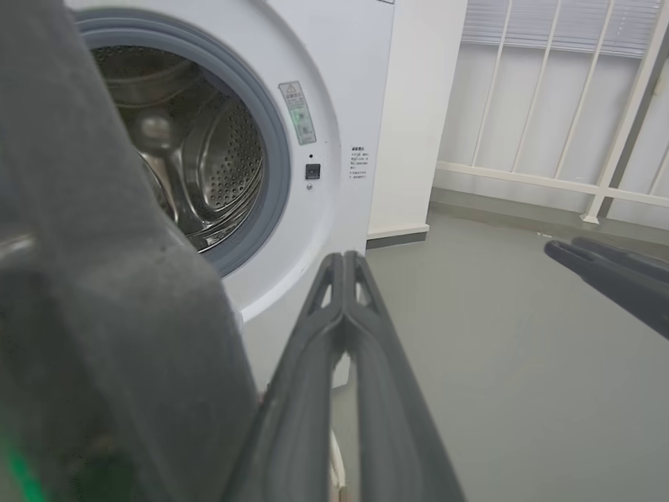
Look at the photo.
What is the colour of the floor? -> Grey.
What distance separates the white railing at (x=626, y=134) from the camera? [feet] Leave out the unit. -> 5.1
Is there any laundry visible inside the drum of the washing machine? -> No laundry is visible in the part of the drum that can be seen.
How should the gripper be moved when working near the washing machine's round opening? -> Slowly, without striking the rim.
